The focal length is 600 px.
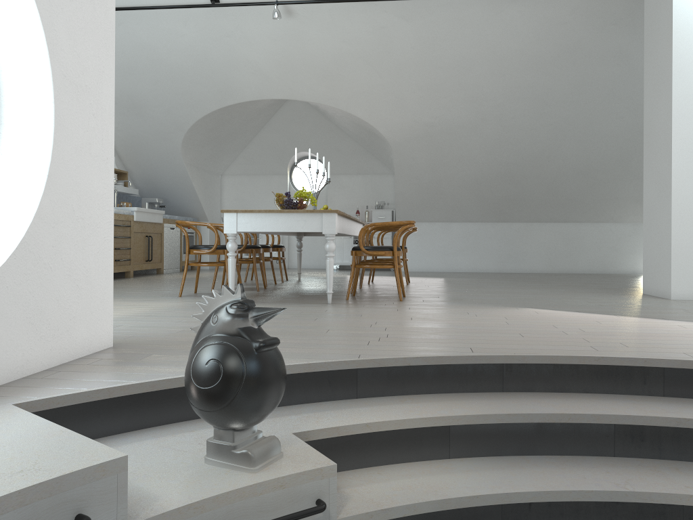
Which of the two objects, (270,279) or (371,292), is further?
(270,279)

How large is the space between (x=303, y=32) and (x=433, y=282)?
374cm

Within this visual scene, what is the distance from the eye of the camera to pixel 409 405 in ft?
8.43

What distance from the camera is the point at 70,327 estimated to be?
8.54ft

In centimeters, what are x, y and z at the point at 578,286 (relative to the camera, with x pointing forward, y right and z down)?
(738, 286, 55)

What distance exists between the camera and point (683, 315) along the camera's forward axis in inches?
175

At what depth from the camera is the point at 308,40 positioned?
8067 mm

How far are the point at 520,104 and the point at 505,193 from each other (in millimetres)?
1962

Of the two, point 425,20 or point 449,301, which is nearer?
point 449,301

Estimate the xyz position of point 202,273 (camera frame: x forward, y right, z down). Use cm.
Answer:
(980, -235, 52)

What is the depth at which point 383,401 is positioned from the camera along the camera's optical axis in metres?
2.62

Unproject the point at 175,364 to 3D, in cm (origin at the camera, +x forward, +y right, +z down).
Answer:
(254, -72, 52)

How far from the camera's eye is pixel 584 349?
117 inches

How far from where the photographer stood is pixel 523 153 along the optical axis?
9452 millimetres

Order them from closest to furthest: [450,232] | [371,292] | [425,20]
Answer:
[371,292]
[425,20]
[450,232]

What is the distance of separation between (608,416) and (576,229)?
29.1 ft

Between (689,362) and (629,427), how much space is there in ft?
1.72

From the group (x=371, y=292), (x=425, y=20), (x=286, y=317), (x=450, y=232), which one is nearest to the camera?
(x=286, y=317)

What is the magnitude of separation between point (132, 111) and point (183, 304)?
17.6 ft

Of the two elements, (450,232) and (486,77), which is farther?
(450,232)

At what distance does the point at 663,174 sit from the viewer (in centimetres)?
590

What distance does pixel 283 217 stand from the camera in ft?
16.8

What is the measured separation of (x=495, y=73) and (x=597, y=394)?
20.8ft
